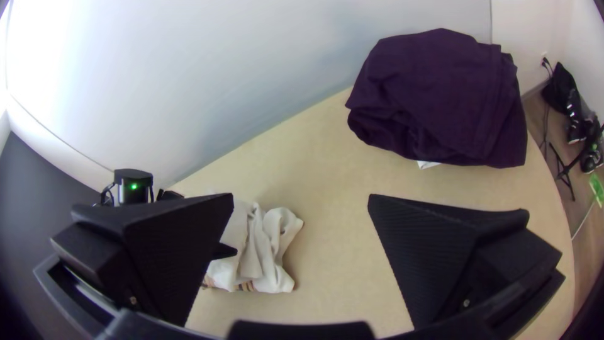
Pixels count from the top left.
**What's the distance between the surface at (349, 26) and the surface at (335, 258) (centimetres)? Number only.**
53.1

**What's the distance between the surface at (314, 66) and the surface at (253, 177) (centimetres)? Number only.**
34.8

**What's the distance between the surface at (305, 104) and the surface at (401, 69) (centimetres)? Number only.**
43.5

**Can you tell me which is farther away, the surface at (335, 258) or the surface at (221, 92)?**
surface at (221, 92)

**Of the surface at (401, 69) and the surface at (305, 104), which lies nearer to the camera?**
surface at (401, 69)

